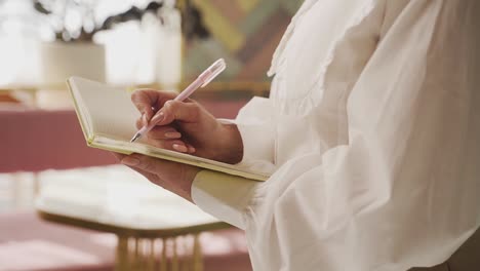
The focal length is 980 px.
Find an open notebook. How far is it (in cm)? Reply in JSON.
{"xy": [120, 126], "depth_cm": 115.4}
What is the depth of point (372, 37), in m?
1.040
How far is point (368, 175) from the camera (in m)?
0.978
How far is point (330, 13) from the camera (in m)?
1.104
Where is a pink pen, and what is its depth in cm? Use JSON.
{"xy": [190, 90], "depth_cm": 118.5}
